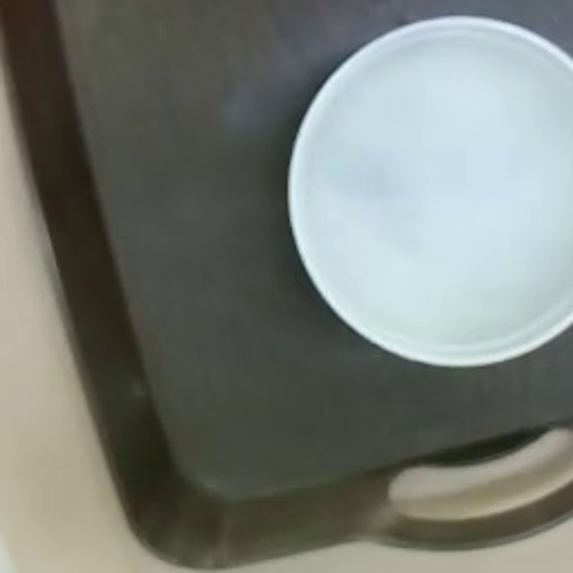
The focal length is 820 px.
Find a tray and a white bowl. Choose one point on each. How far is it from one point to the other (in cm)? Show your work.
Tray: pixel (176, 23), depth ≈ 30.6 cm
White bowl: pixel (461, 194), depth ≈ 31.3 cm
Gap in the image plane ≈ 13.1 cm
Depth gap = 31.3 - 30.6 = 0.7 cm
Distance = sqrt(gap in the image plane^2 + depth gap^2) = sqrt(13.1^2 + 0.7^2) = 13.1 cm
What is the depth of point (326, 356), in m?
0.334
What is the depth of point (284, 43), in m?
0.312
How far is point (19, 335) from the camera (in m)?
0.316
